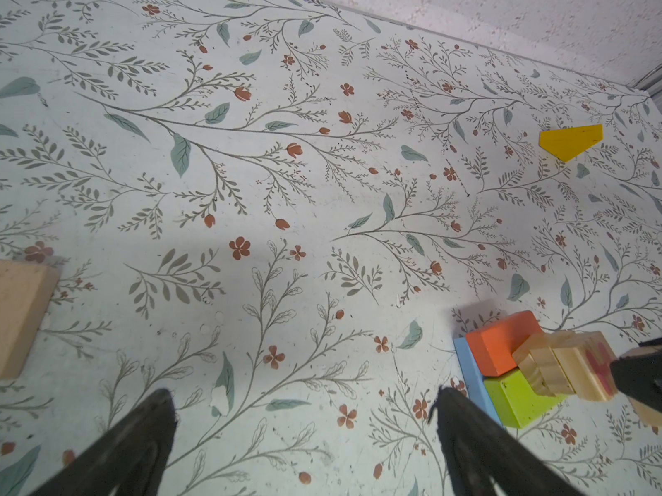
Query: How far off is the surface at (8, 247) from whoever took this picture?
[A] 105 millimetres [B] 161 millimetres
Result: B
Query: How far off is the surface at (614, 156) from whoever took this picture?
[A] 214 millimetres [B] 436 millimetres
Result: B
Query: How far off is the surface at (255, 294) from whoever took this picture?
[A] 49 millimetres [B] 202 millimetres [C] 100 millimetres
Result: B
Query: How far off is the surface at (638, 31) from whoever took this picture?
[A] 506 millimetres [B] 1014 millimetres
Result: A
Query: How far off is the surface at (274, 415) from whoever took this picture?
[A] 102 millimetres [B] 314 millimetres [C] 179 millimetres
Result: C
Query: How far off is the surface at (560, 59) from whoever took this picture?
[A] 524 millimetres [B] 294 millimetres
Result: A
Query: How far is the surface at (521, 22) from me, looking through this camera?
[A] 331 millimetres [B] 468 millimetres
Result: B
